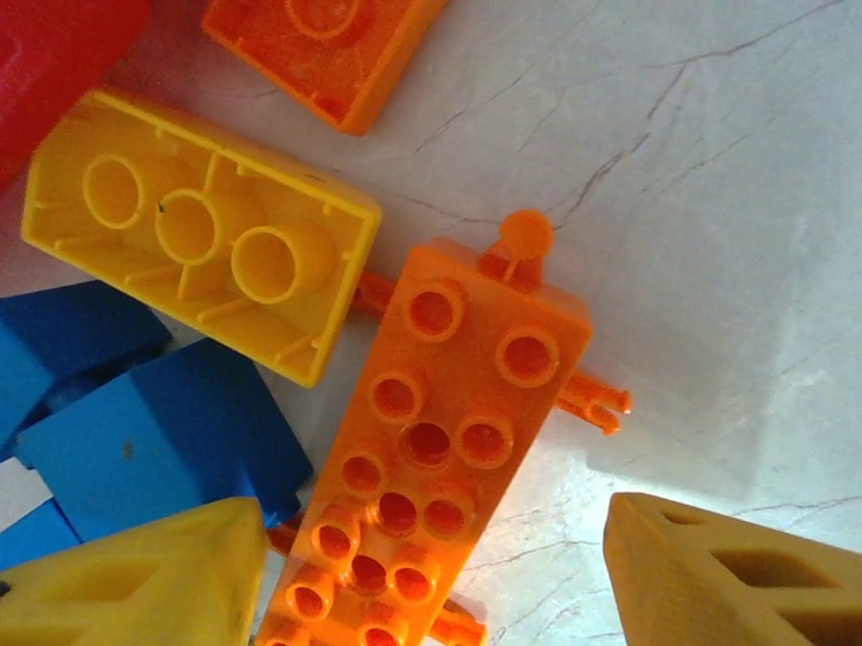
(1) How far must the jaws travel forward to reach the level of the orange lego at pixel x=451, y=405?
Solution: Roughly 0.6 centimetres
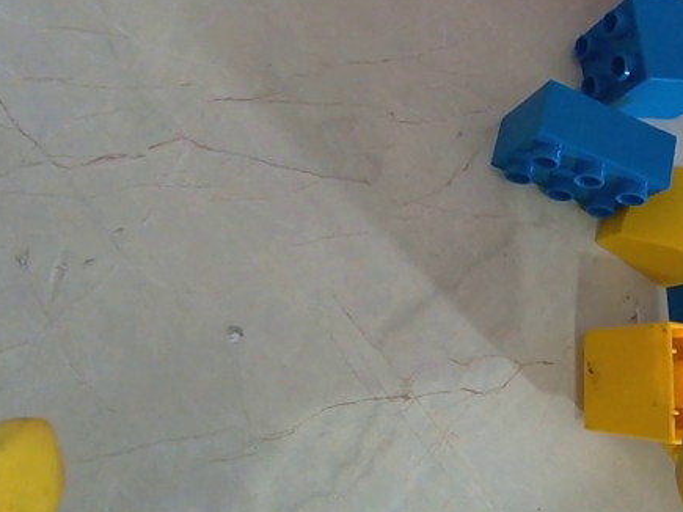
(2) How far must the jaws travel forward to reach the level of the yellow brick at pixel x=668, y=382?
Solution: Roughly 5.9 centimetres
